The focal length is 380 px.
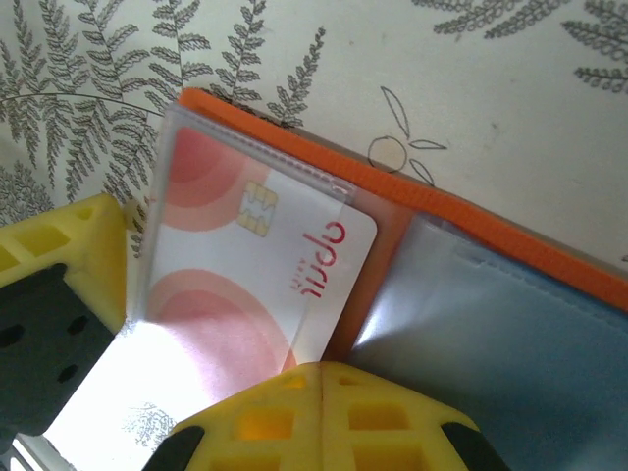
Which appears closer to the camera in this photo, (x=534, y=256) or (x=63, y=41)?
(x=534, y=256)

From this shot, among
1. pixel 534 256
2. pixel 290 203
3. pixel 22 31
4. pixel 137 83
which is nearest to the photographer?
pixel 534 256

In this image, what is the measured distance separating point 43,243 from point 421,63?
104 millimetres

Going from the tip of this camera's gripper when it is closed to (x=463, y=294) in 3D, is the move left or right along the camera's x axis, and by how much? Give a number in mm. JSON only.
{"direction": "right", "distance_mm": 28}

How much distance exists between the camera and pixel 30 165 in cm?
15.1

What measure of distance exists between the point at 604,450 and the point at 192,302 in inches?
4.17

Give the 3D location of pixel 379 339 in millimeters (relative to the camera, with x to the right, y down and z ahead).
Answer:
(14, 24, 89)

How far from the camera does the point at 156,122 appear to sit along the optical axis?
11.2cm

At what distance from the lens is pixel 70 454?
7.56 inches

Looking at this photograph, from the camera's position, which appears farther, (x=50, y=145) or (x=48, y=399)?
(x=50, y=145)

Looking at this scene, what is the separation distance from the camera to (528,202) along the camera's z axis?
7.1 centimetres

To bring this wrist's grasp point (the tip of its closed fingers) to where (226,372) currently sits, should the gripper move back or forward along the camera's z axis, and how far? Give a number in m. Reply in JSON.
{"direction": "forward", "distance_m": 0.025}

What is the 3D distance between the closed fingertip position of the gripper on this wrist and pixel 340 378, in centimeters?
1.3

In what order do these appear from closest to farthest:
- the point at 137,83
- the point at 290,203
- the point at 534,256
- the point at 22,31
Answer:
the point at 534,256, the point at 290,203, the point at 137,83, the point at 22,31

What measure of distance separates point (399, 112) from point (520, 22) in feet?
0.083

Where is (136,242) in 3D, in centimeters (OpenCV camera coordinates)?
(-6.1, 0.3, 12.9)

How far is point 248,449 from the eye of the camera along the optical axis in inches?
2.31

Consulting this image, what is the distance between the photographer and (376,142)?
0.270 ft

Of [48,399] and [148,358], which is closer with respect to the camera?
[48,399]

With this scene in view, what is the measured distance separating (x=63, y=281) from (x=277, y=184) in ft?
0.187

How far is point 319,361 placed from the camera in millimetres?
89

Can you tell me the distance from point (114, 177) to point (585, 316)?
5.30 inches

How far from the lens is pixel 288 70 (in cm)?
8.9

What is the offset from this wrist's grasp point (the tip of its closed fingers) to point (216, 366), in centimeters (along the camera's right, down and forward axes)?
(-3.3, 0.6, 2.7)

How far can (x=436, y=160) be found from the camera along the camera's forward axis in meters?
0.077

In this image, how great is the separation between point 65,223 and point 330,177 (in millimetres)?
76

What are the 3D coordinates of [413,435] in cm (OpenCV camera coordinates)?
(1.5, 3.1, 6.0)
